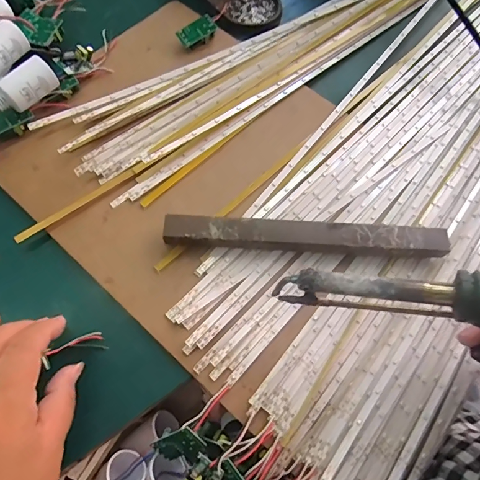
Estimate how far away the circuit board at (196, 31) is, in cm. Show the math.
Endpoints: (181, 44), (215, 22)
Real size ≈ 4.0 cm
Size in pixels = sqrt((215 - 181)^2 + (44 - 22)^2) = 40 px
Focal length ≈ 390 px
Distance = focal length * real size / size in pixels = 390 * 4.0 / 40 = 39.0 cm
